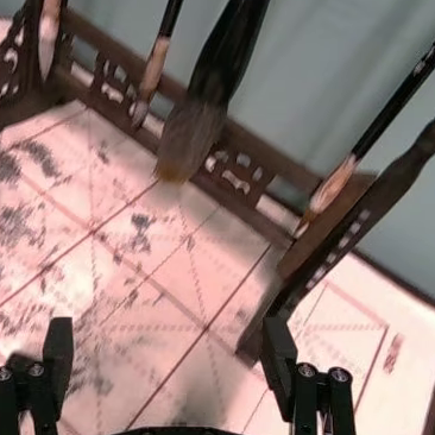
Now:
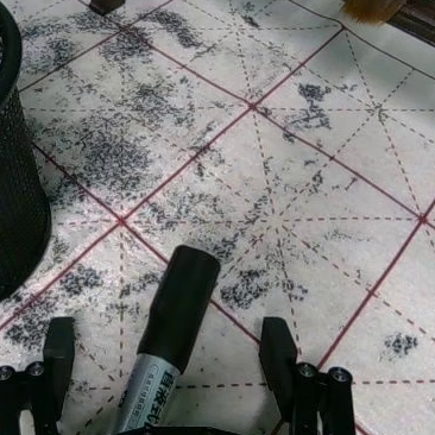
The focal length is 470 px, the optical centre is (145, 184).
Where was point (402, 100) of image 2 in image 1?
[207, 232]
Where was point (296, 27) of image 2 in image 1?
[137, 166]
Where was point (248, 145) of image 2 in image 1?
[84, 265]
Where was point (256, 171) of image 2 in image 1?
[87, 287]
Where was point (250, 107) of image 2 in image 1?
[90, 232]
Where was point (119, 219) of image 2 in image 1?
out of view
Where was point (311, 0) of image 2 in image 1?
hidden
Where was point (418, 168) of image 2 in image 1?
[210, 287]
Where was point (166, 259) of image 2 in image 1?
[5, 360]
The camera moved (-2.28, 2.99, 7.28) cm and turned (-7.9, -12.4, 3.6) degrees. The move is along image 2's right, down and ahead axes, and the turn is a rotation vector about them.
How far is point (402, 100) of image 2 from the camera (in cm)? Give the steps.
In image 1: (207, 232)
Lens distortion: small
Without the rotation = (207, 232) rotated by (7.9, 12.4, -3.6) degrees = (316, 160)
Disparity in x = 316 - 402 = -86 px
Pixels from centre = 316 - 145 = 171 px
Depth = (focal length * move right - pixels from centre * move ahead) / disparity = (470 * (-2.28) - 171 * 7.28) / (-86) = (-1071.6 - 1244.88) / (-86) = -2316.48 / (-86) = 26.9 cm
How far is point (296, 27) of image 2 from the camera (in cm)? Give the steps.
In image 1: (137, 166)
Lens distortion: small
Without the rotation = (137, 166) rotated by (7.9, 12.4, -3.6) degrees = (237, 96)
Disparity in y = 96 - 27 = 69 px
Pixels from centre = 96 - 184 = -88 px
Depth = (focal length * move down - pixels from centre * move ahead) / disparity = (470 * 2.99 - (-88) * 7.28) / 69 = (1405.3 - (-640.64)) / 69 = 2045.94 / 69 = 29.7 cm
